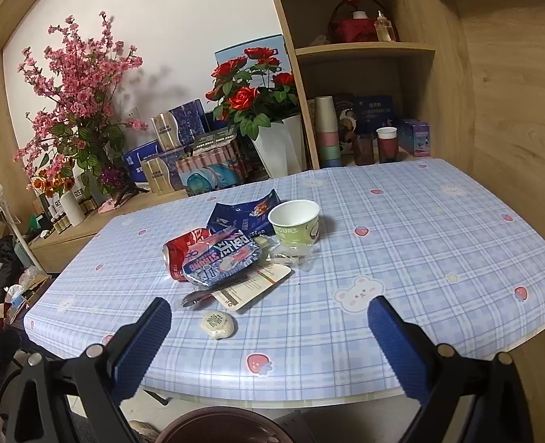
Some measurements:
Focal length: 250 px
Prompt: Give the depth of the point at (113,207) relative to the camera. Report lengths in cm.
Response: 105.8 centimetres

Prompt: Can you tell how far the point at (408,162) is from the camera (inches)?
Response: 25.1 inches

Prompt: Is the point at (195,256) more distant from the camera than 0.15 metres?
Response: yep

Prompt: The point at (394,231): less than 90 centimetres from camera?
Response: yep

